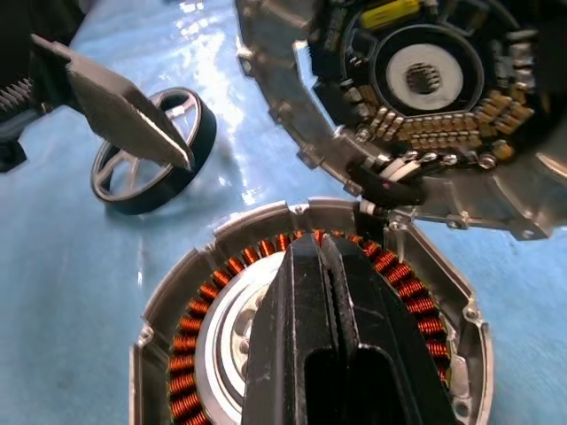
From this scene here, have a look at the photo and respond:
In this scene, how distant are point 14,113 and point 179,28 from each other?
37.3 centimetres

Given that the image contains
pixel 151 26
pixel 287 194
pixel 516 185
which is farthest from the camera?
pixel 151 26

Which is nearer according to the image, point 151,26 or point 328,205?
point 328,205

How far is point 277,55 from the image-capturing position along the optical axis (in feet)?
0.284

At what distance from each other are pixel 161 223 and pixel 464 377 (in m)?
0.148

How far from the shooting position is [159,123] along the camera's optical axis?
4.81 inches

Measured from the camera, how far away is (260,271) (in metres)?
0.117

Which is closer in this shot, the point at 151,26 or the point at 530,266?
the point at 530,266

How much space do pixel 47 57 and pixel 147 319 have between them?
9.4 centimetres

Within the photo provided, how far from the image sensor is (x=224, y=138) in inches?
8.86

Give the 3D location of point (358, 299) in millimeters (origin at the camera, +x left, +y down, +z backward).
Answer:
(-14, 16, -66)

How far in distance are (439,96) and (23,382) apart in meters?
0.170

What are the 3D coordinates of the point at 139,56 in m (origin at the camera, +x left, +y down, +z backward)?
(0.165, -0.181, -0.397)

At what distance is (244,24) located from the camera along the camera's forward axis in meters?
0.081

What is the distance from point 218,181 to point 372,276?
5.30 inches

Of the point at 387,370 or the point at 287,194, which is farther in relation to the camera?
the point at 287,194

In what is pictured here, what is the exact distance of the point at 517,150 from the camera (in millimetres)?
75

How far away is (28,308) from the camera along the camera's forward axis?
158 mm

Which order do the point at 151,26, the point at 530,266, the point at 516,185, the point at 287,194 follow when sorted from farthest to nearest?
the point at 151,26, the point at 287,194, the point at 530,266, the point at 516,185

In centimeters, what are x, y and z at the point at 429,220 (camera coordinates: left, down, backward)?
(-4.3, 0.2, -10.2)

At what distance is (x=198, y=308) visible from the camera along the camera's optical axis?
11.5cm

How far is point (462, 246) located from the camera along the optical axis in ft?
0.430

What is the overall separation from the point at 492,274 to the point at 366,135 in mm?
70
